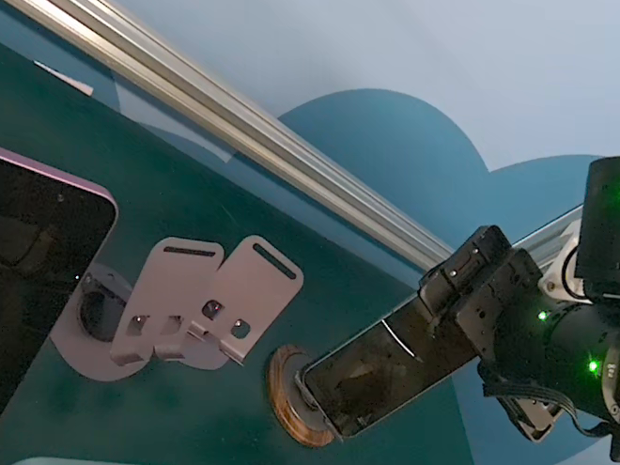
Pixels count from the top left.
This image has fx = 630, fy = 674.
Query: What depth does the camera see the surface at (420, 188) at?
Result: Its depth is about 71.1 cm.
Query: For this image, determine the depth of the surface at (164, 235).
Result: It's roughly 53.0 cm from the lens.
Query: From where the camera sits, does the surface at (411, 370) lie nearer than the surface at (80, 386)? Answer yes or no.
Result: No.
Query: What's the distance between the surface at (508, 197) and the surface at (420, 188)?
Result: About 11.9 cm.
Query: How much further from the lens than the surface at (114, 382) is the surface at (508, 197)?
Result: The surface at (508, 197) is farther by 32.4 cm.
